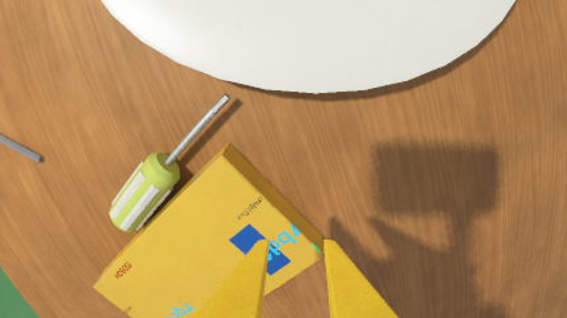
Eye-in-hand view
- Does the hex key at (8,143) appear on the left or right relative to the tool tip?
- left
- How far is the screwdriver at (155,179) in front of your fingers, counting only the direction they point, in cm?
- approximately 5.1 centimeters
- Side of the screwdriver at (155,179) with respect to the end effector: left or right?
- left
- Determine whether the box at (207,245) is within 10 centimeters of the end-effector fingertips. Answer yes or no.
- yes
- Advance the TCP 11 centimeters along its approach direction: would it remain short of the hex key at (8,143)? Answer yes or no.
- no
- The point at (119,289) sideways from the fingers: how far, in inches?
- left: 4.6 inches
